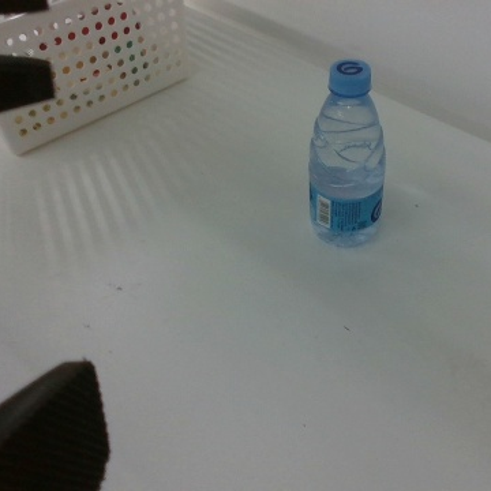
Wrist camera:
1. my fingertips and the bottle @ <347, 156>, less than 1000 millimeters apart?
Yes
